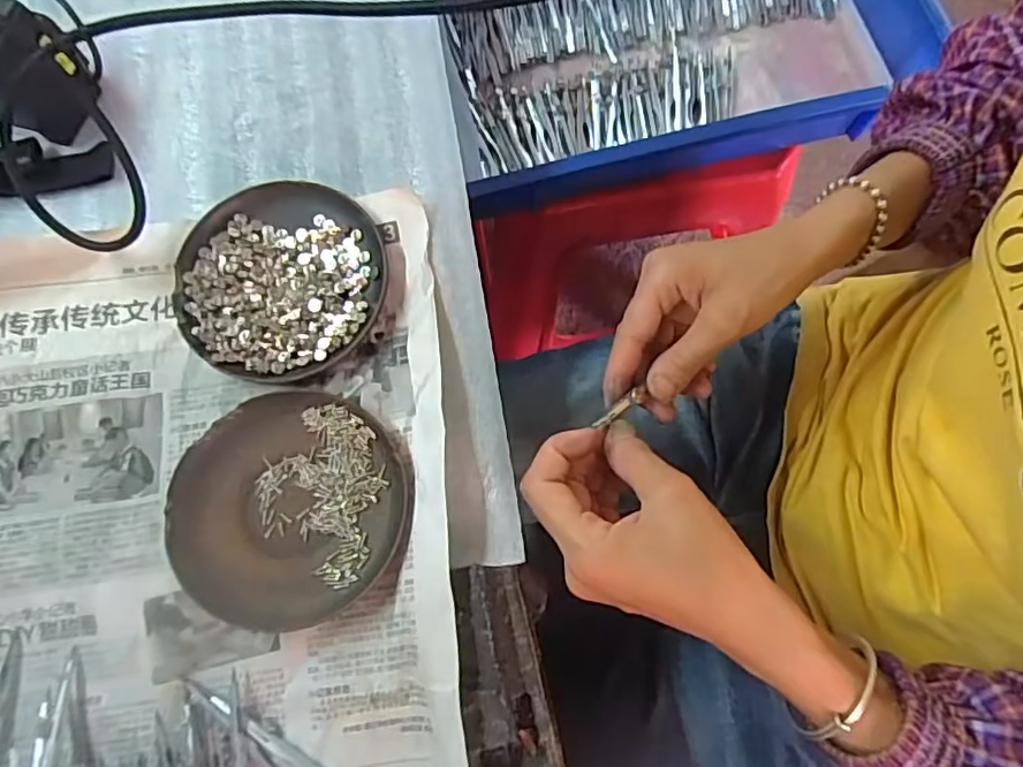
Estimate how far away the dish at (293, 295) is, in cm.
36.6
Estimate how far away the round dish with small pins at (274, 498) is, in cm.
33.2
